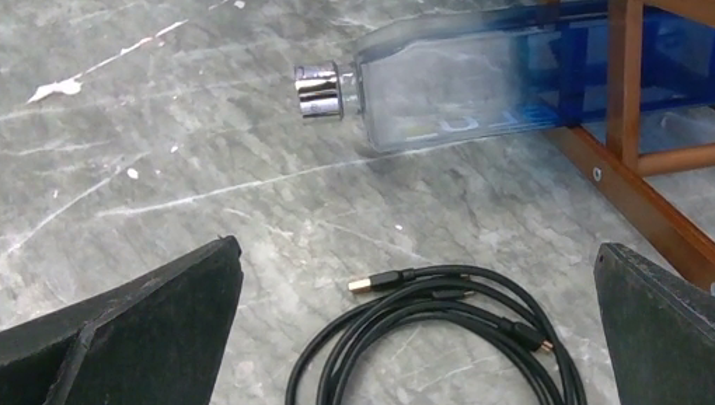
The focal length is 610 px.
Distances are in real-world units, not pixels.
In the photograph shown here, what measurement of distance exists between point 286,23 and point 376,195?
0.480 feet

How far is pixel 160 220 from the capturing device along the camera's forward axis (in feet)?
1.294

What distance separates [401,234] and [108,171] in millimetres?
190

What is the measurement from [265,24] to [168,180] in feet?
0.427

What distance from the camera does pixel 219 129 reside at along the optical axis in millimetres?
414

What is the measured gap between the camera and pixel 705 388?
0.269ft

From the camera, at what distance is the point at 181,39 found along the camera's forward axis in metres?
0.439

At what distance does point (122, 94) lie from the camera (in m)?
0.426

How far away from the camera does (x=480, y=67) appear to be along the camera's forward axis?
316mm

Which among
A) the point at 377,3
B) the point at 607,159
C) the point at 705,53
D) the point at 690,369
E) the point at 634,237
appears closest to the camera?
the point at 690,369

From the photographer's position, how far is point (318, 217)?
391 mm

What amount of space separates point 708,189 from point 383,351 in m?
0.242

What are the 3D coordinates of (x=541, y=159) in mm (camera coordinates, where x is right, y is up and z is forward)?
(125, 29, 399)

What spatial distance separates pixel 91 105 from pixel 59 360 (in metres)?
0.372

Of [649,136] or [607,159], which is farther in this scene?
[649,136]

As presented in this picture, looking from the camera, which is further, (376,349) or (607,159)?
(376,349)

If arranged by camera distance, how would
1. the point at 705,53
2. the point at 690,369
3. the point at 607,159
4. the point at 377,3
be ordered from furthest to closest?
the point at 377,3 > the point at 705,53 > the point at 607,159 > the point at 690,369

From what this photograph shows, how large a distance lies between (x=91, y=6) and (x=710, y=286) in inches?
16.97

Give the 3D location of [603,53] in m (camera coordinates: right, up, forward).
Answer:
(0.134, 0.081, 0.314)

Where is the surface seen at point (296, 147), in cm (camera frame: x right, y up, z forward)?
(-3.9, 3.6, 40.8)

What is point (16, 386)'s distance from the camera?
7.9cm

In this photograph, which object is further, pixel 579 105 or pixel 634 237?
pixel 634 237

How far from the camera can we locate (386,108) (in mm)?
326
